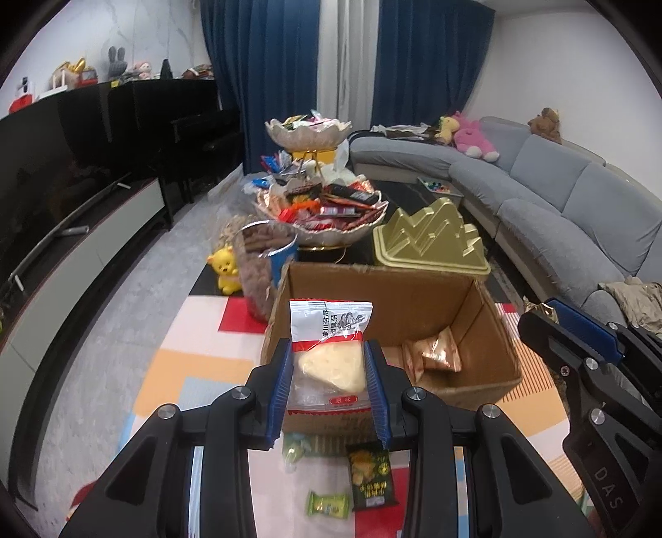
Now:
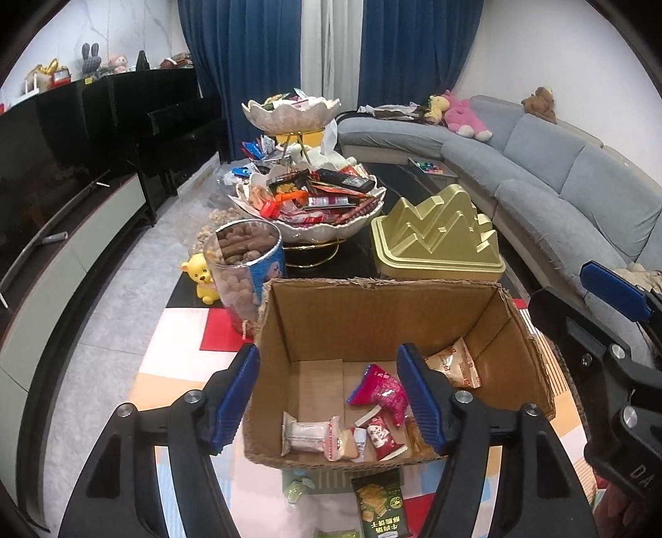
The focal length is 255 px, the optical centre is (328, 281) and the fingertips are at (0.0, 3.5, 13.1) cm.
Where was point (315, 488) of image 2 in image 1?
[311, 451]
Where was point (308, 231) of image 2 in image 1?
[319, 235]
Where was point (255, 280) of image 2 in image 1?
[274, 269]
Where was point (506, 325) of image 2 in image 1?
[481, 311]
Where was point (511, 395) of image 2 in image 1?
[489, 377]
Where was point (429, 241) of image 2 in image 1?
[420, 245]
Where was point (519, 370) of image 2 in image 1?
[493, 352]
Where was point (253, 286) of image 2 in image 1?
[271, 274]
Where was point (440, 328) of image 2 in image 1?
[427, 317]
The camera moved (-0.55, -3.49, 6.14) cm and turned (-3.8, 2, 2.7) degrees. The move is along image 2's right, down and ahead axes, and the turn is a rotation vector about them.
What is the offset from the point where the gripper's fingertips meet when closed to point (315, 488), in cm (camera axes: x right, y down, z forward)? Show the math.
Same point in image 1: (311, 451)
Lens distortion: too large to triangulate
Depth ≈ 20.8 cm
Right of the camera ≈ -1.4 cm
Down from the camera ≈ 22.4 cm
Offset = (right, down, depth) − fingertips = (-1.4, 22.4, 20.8) − (0.0, 3.5, 13.1) = (-1.4, 18.9, 7.7) cm
Between the fingers? no
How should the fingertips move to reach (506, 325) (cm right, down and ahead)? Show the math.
Same point in image 1: (481, 311)
Lens distortion: too large to triangulate
Depth ≈ 20.7 cm
Right of the camera ≈ 17.9 cm
Down from the camera ≈ 4.4 cm
Offset = (right, down, depth) − fingertips = (17.9, 4.4, 20.7) − (0.0, 3.5, 13.1) = (17.9, 0.9, 7.6) cm
Between the fingers? no
